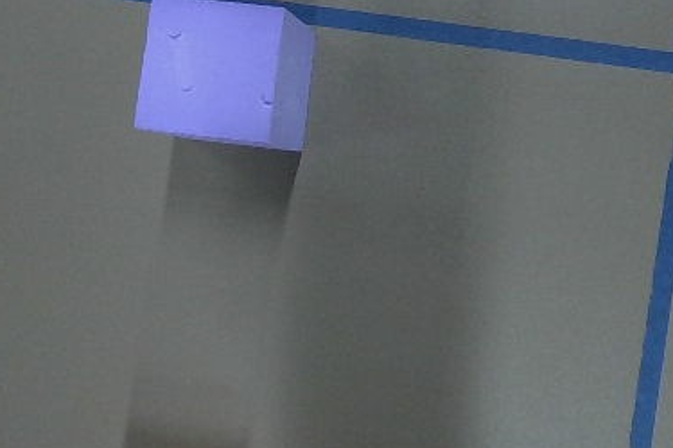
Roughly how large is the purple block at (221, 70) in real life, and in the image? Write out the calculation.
True size: about 7.8 cm
Edges: (144, 61), (309, 82)
Size in the image = sqrt((309 - 144)^2 + (82 - 61)^2) = 166 px
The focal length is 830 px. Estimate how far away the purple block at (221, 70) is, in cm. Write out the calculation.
Distance = focal length * true size / size in the image = 830 * 7.8 / 166 = 39.0 cm
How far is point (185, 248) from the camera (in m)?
0.416
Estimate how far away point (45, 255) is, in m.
0.424
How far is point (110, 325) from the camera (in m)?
0.418
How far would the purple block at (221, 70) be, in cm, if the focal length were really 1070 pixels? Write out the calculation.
Distance = focal length * true size / size in the image = 1070 * 7.8 / 166 = 50.3 cm
